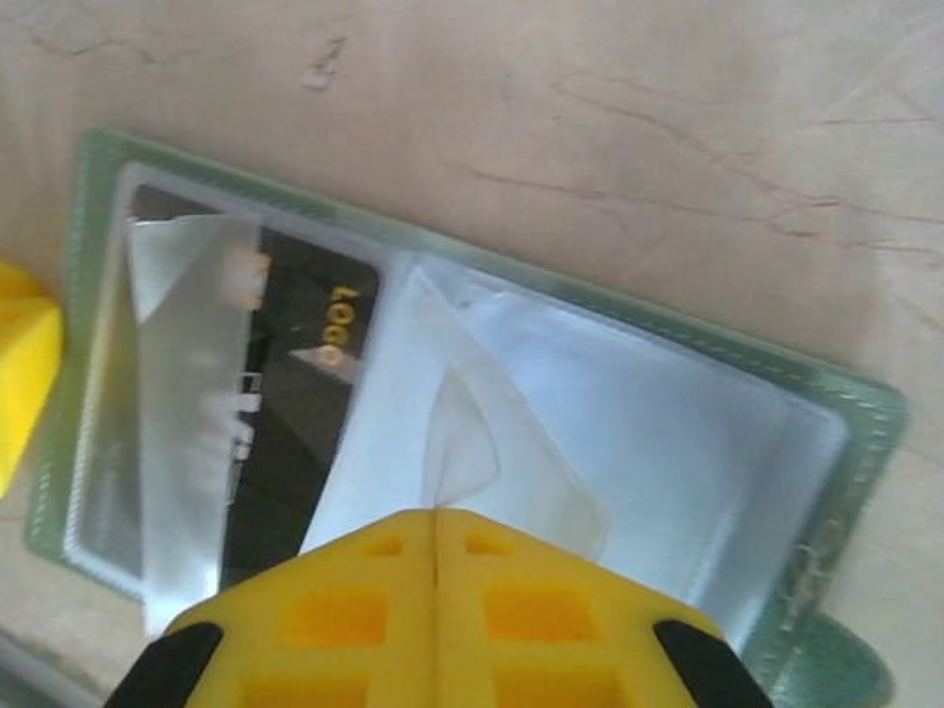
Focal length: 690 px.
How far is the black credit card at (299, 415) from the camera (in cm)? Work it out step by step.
True span ≈ 2.3 cm
Edges: (237, 406), (344, 422)
Apparent span = √((344 − 237)² + (422 − 406)²) = 108 px
Distance from the camera = focal length × true span ÷ apparent span = 690 × 2.3 ÷ 108 = 14.7 cm
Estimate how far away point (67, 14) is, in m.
0.144
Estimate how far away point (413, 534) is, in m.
0.082
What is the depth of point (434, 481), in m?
0.135
